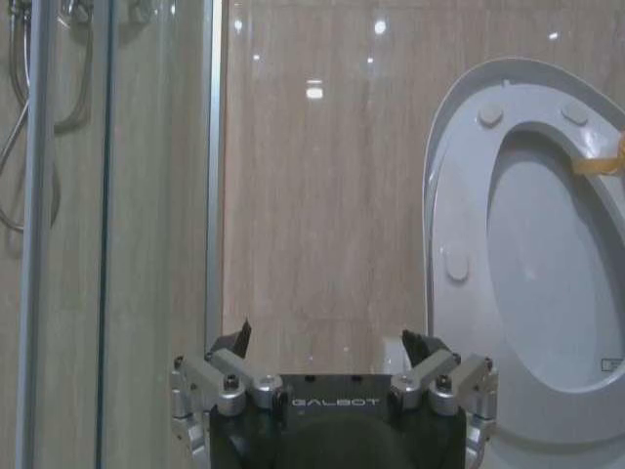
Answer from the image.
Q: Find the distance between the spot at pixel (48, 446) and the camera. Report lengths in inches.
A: About 12.7 inches
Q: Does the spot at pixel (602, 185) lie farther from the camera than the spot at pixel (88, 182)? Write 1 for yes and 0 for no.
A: 1
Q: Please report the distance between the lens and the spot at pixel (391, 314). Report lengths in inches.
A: About 27.6 inches
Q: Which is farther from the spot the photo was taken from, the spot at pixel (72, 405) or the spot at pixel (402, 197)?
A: The spot at pixel (402, 197)
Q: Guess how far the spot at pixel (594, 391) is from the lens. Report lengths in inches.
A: About 16.3 inches
